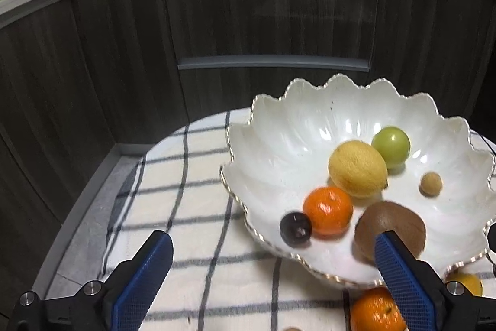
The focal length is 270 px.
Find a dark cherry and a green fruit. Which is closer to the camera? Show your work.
Dark cherry: at (296, 228), depth: about 21.2 cm
Green fruit: at (390, 144), depth: about 27.6 cm
Depths: 21.2 < 27.6
Closer to the camera: dark cherry
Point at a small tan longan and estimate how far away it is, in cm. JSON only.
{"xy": [431, 183], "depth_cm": 25.8}
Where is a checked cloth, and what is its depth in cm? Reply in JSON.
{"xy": [199, 203], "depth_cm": 28.3}
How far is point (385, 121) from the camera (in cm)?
34.2
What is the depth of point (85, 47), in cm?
72.5
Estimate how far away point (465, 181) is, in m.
0.244
